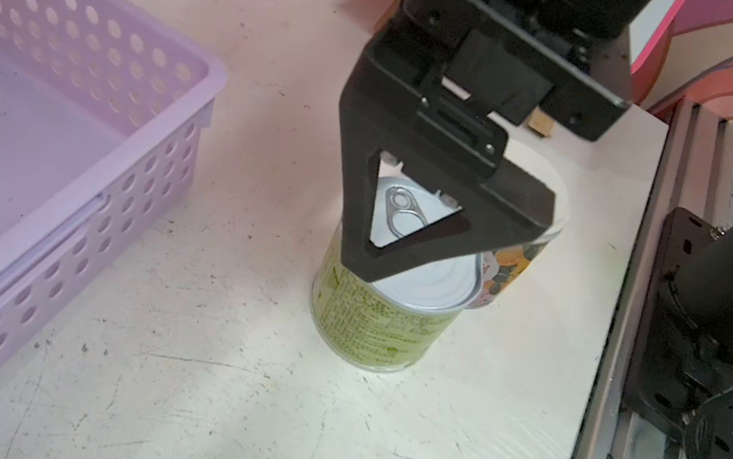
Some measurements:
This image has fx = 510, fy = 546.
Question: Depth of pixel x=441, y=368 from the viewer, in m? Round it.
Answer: ~0.28 metres

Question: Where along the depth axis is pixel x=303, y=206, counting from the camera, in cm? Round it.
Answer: ~32 centimetres

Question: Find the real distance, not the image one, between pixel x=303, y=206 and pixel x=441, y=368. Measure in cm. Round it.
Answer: ~12 centimetres

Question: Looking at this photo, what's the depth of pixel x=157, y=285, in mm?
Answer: ~254 millimetres

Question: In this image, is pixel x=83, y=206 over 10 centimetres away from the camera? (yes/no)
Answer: yes

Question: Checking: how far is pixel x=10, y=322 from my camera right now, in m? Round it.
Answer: ~0.19 metres

